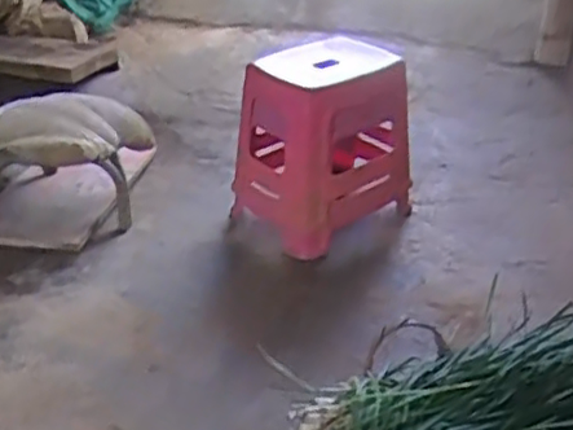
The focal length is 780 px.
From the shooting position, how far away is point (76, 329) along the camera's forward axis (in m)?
1.457

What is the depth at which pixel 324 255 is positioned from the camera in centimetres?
176.8

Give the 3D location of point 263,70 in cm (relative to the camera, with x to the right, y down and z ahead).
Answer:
(-5.2, -32.1, 173.9)

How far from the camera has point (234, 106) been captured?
7.669 feet

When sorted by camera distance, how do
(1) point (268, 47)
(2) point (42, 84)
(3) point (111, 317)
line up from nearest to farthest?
(3) point (111, 317) → (2) point (42, 84) → (1) point (268, 47)

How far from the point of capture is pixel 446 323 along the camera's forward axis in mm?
1583

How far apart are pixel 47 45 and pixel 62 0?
1.203ft

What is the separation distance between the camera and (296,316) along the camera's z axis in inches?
64.65

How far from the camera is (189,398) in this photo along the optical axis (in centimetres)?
133.4

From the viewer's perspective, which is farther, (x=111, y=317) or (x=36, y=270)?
(x=36, y=270)

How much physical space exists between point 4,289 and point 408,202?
956 millimetres

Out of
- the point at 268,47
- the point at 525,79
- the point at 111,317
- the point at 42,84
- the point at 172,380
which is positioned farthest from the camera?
the point at 268,47

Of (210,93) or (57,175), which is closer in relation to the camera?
(57,175)

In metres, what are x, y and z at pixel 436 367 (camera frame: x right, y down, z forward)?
(0.162, 0.164, 0.847)

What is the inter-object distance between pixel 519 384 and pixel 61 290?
42.54 inches

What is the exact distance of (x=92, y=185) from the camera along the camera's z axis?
78.17 inches

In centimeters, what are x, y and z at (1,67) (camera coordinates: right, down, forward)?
(-80.6, -41.6, 219.2)

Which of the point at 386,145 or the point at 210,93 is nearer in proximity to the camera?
the point at 386,145

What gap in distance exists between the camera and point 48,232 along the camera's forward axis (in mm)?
1743

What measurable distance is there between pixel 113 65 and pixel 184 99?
24.6cm

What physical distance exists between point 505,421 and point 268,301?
0.925m

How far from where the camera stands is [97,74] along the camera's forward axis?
234.9cm

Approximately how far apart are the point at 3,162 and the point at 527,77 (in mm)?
1659
